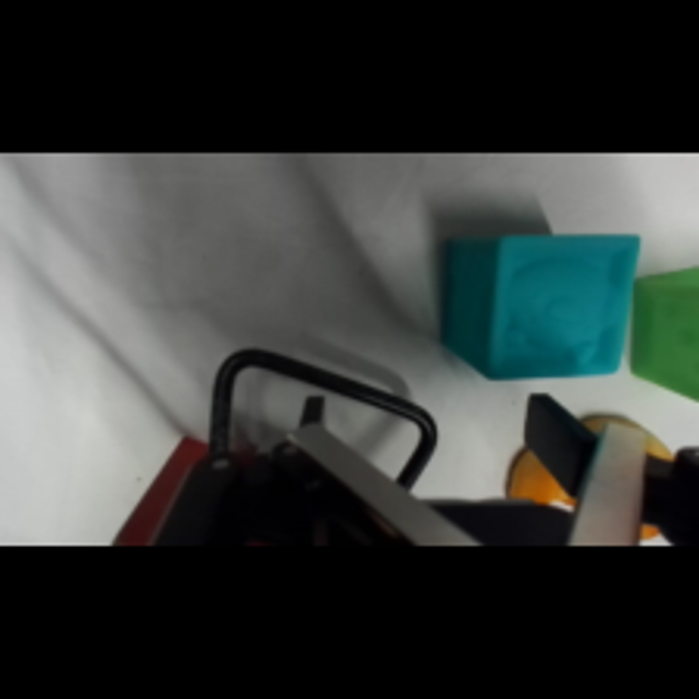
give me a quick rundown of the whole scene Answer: A wrinkled white surface has a teal block with a raised design on the right and a green block partly cut off at the edge. Along the bottom are dark and metallic parts, a black loop, something red and a rounded orange object partly hidden. Black bars fill the top and bottom of the frame.
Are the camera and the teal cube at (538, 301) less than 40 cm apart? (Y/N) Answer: Y
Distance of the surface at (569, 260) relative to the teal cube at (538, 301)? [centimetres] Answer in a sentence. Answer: It's about 1.8 cm.
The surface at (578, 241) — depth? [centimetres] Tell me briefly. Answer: Looks like 14.2 cm.
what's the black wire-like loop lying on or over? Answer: It's over the white, wrinkled cloth-like surface.
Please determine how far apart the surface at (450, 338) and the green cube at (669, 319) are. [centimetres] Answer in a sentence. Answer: They're about 10.8 cm apart.
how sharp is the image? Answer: Soft and a bit blurry
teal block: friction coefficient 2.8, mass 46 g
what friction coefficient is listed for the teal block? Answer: 2.8
